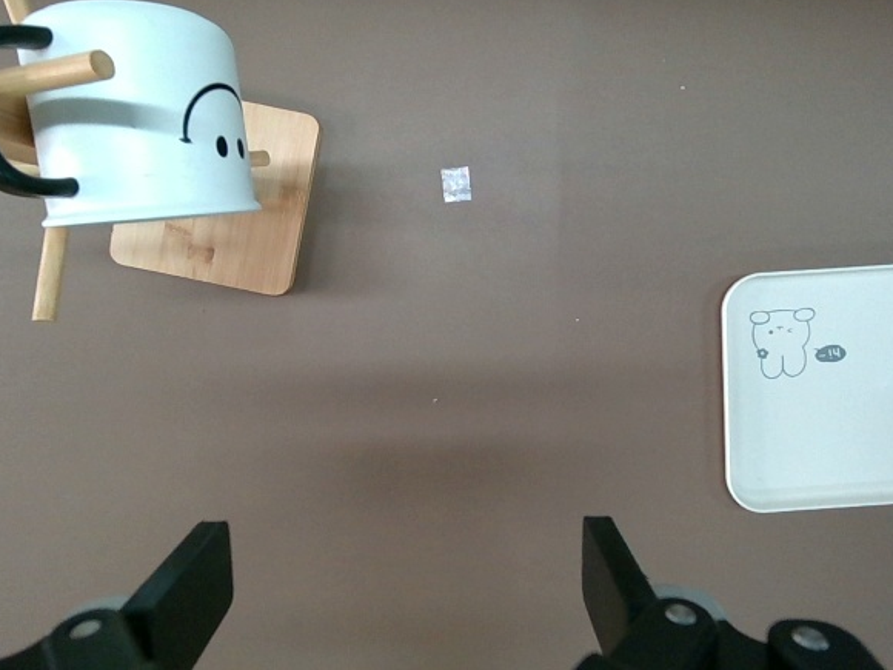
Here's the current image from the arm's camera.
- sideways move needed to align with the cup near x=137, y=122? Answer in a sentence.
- The side-to-side move that centers the gripper on the cup near x=137, y=122 is 11.5 centimetres to the left.
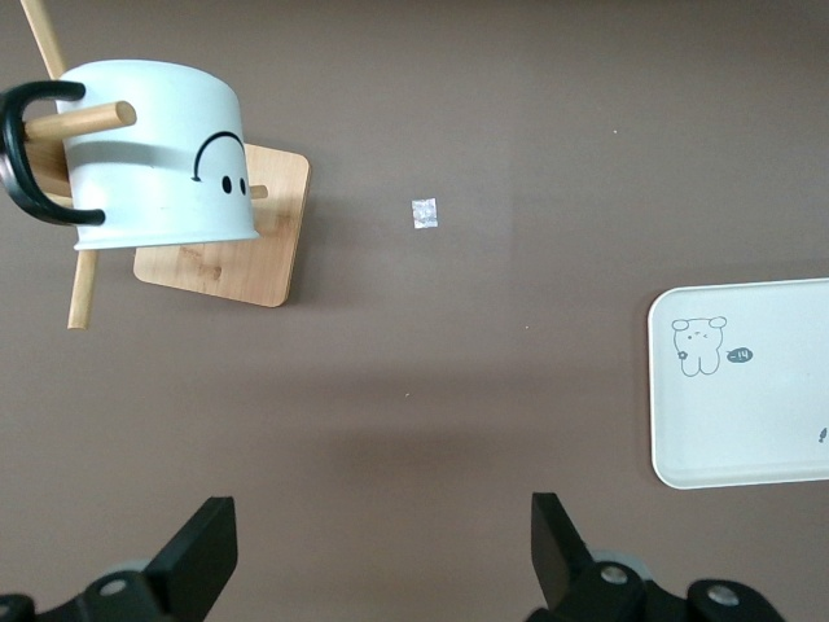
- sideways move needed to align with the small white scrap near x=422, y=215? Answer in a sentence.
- The side-to-side move that centers the gripper on the small white scrap near x=422, y=215 is 1.4 centimetres to the right.
